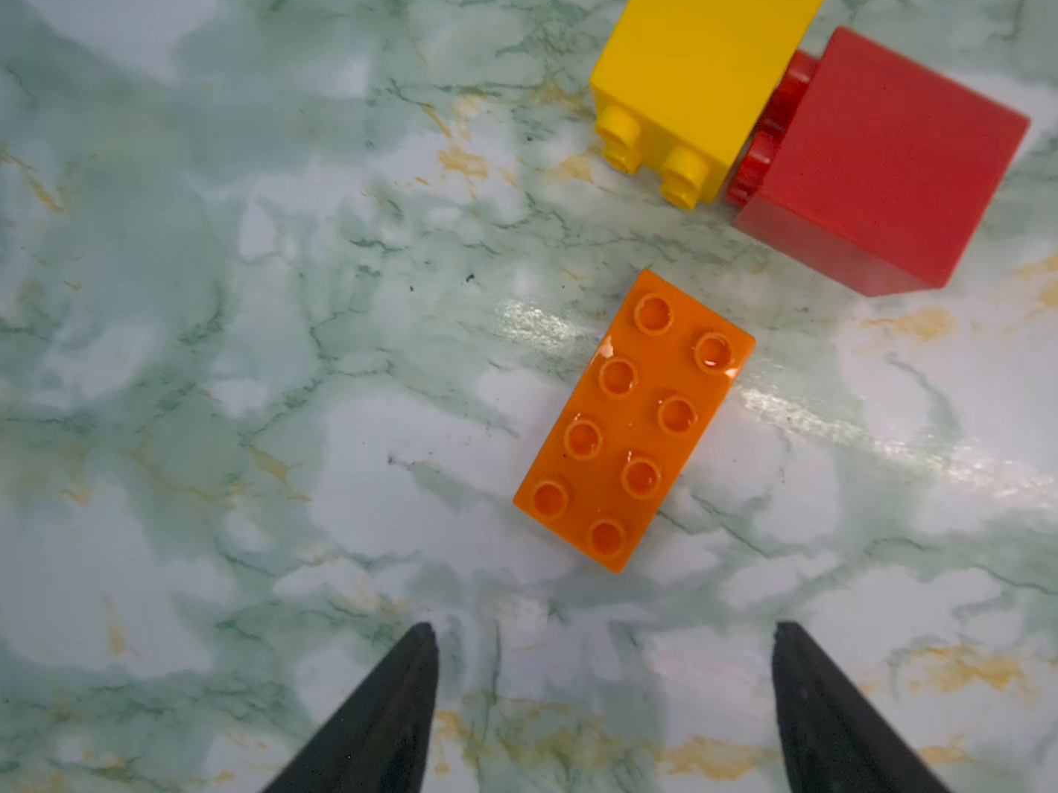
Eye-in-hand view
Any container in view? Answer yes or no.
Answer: No.
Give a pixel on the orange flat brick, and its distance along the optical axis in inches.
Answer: (x=632, y=418), 4.9 inches
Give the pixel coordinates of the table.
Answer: (x=165, y=335)
